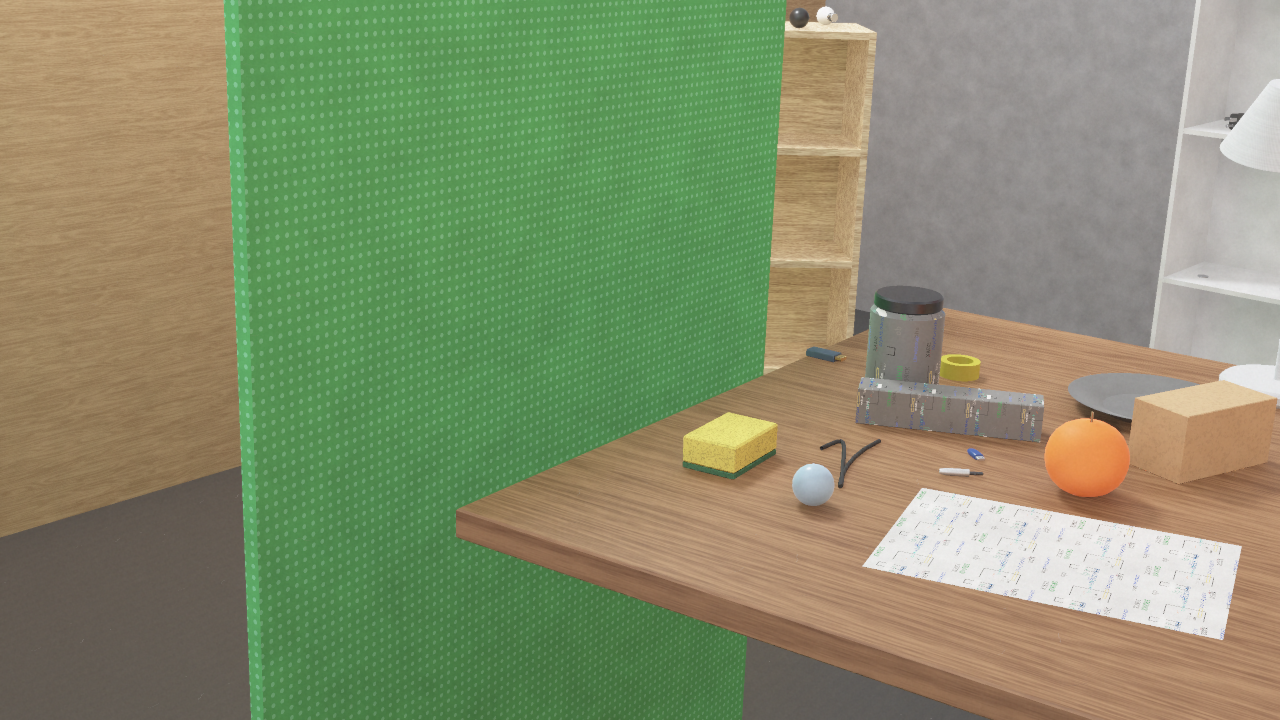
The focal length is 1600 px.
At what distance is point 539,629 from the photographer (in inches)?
82.46

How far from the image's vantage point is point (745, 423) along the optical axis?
163.4 centimetres

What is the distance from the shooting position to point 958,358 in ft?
6.39

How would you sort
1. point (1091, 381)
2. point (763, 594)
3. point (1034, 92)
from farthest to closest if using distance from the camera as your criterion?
point (1034, 92) > point (1091, 381) > point (763, 594)

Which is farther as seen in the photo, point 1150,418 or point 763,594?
point 1150,418

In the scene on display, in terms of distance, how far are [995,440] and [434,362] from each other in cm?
62.7

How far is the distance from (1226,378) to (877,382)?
18.12 inches

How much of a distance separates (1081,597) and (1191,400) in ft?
1.27

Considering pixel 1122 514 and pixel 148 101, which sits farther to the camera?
pixel 148 101

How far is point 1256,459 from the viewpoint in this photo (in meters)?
1.67

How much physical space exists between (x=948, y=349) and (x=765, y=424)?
1.623 ft

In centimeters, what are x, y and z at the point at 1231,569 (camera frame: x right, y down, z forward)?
(52.0, 18.4, 140.9)

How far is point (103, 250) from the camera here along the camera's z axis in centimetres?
355.1

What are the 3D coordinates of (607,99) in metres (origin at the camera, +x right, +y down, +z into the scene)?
(-0.040, -0.323, 1.986)

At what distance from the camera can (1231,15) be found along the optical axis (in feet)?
9.18

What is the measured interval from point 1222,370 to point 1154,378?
0.495 ft

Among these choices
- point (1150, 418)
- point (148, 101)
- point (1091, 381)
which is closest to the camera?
point (1150, 418)

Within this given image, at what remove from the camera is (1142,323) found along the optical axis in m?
4.96

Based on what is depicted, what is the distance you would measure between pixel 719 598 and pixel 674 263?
0.93 meters

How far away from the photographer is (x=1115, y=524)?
1500mm

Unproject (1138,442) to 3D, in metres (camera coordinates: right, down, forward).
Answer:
(0.512, 0.085, 1.644)

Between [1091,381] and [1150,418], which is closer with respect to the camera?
[1150,418]

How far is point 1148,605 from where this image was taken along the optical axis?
1.33 metres
